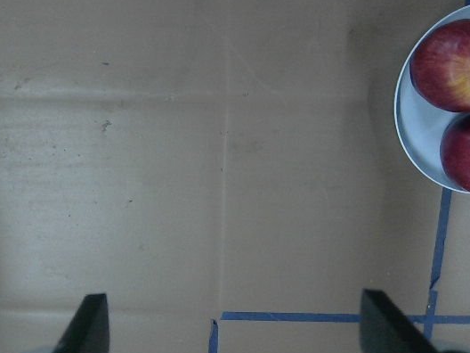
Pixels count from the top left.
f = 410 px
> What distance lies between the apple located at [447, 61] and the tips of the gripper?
About 29.2 cm from the apple located at [447, 61].
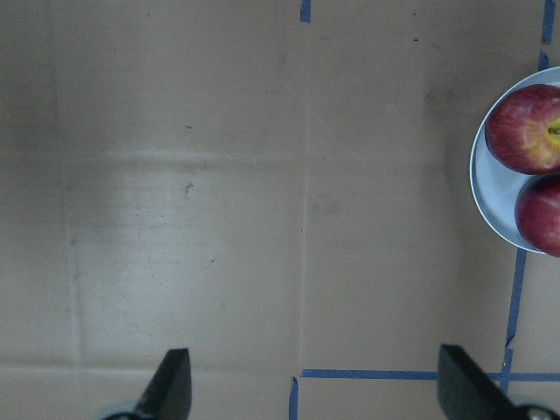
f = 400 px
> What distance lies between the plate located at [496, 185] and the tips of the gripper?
About 33.5 cm from the plate located at [496, 185].
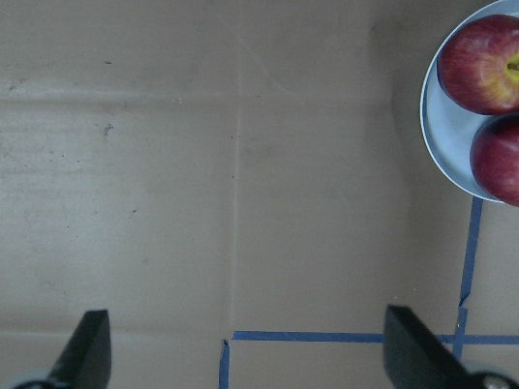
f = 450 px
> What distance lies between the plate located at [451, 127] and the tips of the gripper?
About 33.5 cm from the plate located at [451, 127].
